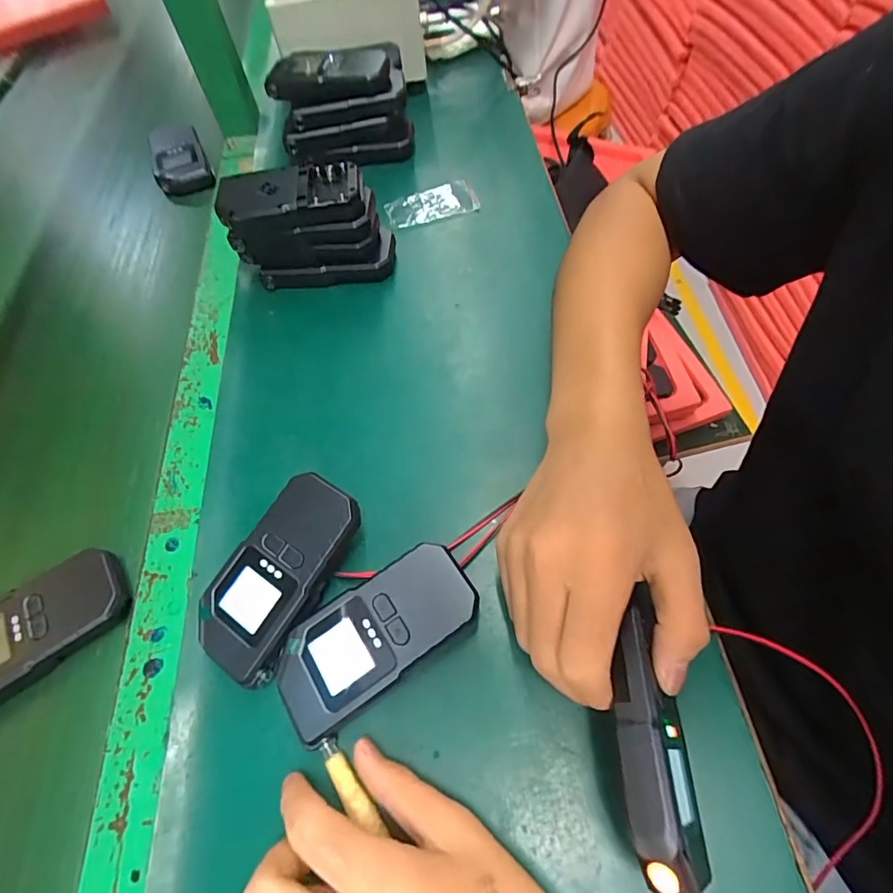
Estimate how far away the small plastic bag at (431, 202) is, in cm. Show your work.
Edge pixels: (387, 217), (474, 193)
Actual size ≈ 8.8 cm
Size in the image = sqrt((474 - 387)^2 + (217 - 193)^2) = 90 px
Focal length ≈ 490 px
Distance from the camera = focal length * actual size / size in the image = 490 * 8.8 / 90 = 47.9 cm
